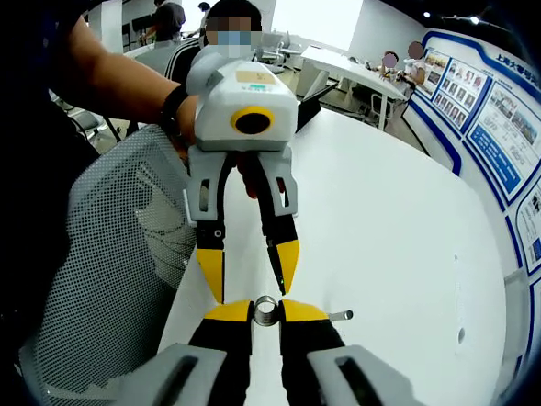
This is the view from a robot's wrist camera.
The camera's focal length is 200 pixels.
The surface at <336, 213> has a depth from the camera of 33.3 centimeters.
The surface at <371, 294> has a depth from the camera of 24.8 centimeters.
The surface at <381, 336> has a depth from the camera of 20.6 centimeters.
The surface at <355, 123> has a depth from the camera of 59.2 centimeters.
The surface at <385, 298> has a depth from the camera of 24.5 centimeters.
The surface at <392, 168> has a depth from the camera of 46.4 centimeters.
